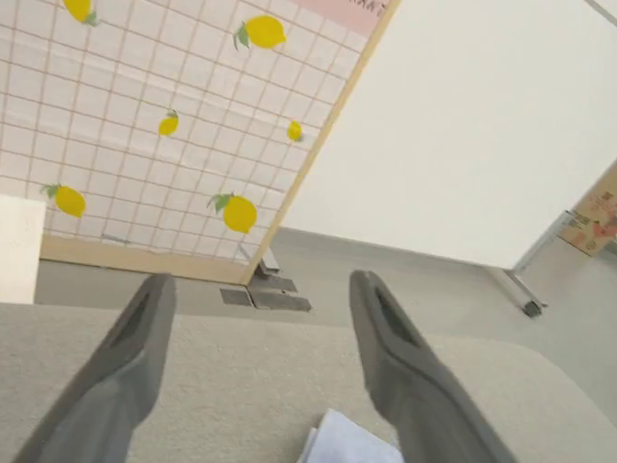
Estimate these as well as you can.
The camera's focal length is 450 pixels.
Q: does the spot at (587, 158) sit closer to the lens than the spot at (616, 179) does
Answer yes or no.
A: yes
Q: does the spot at (537, 243) sit closer to the lens than the spot at (357, 216) does
Answer yes or no.
A: no
Q: does the spot at (536, 320) sit closer to the lens than the spot at (264, 429) does
Answer yes or no.
A: no
Q: how far away is the spot at (53, 40) from the camera in this shot
Measure in m.
A: Looks like 0.59 m.
Q: Judging from the image, how far is the spot at (357, 216) from the spot at (537, 243) in m?
A: They're about 0.74 m apart.
Q: Between the spot at (53, 40) and the spot at (264, 429), how far is it in m?
A: About 0.58 m, straight-line.
Q: If you measured straight from the spot at (587, 158) to the spot at (616, 179) with a ruler, what would you get in m?
A: 1.27 m or so.
